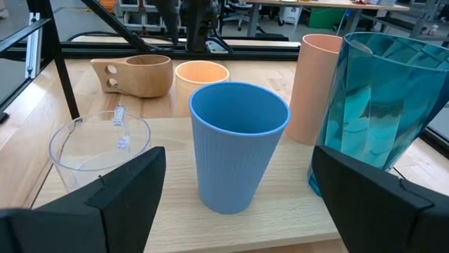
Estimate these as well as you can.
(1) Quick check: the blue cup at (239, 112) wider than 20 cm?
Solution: No.
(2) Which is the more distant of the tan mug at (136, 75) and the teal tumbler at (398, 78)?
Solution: tan mug
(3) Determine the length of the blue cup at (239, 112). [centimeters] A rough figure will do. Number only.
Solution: 12
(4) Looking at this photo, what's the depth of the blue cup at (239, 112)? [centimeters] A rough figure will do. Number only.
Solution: 25
